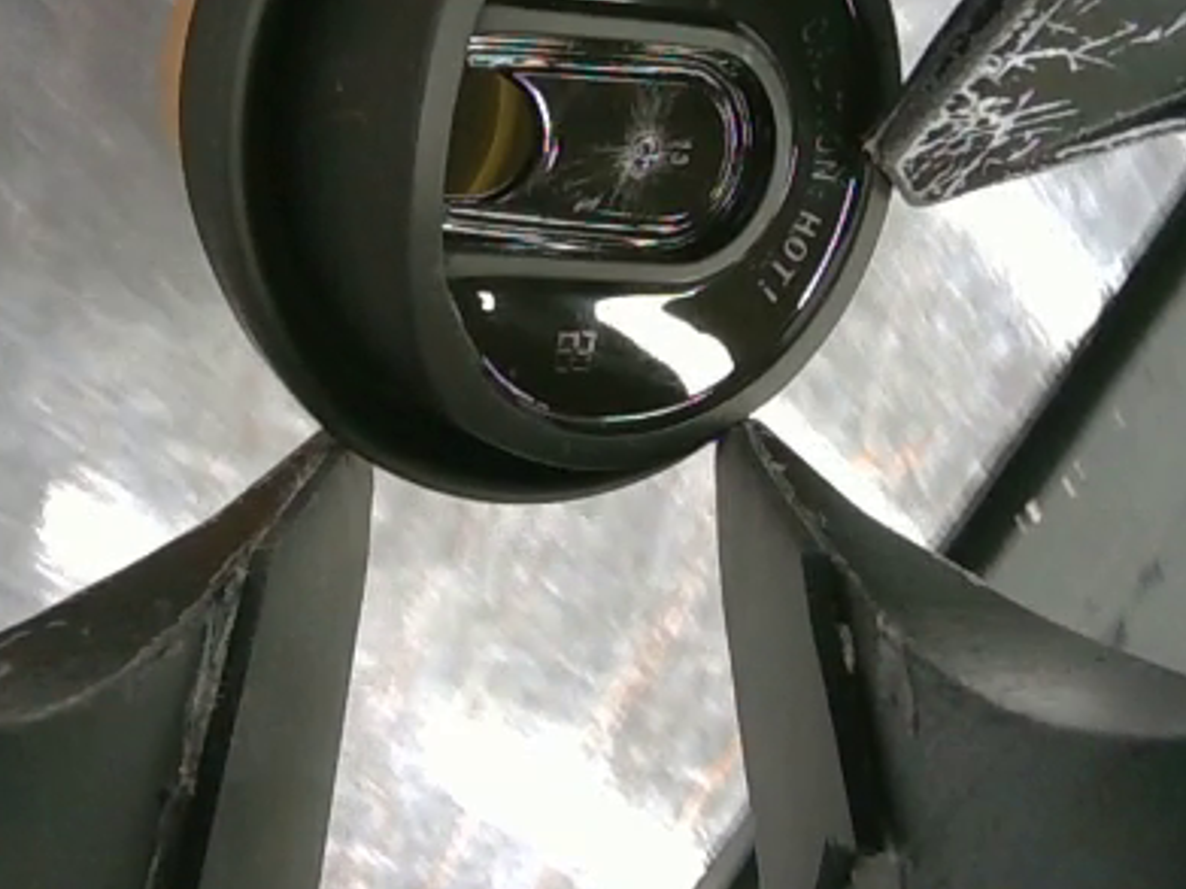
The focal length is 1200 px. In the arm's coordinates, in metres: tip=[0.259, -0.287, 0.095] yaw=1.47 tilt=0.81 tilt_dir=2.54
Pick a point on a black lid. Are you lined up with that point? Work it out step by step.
Black lid: at (538, 144)
Going straight down, the gripper lands at: (541, 450)
Gap right in the image ~ -0.009 m
Gap up in the image ~ 0.039 m
Image right, in the arm's axes = (cos(yaw), sin(yaw)) = (cos(1.47), sin(1.47)) = (0.101, 0.995)
Image up, in the arm's axes = (-sin(yaw), cos(yaw)) = (-0.995, 0.101)
Move = gap right * image right + gap up * image up = -0.009 * (0.101, 0.995) + 0.039 * (-0.995, 0.101) = (-0.040, -0.005) m
Target = tip + move = (0.259, -0.287) + (-0.040, -0.005) = (0.219, -0.292) m
Distance to move = sqrt((-0.040)**2 + (-0.005)**2) = 0.040 m
Lined up (within 0.02 m)? 0.040 >= 0.02, so no
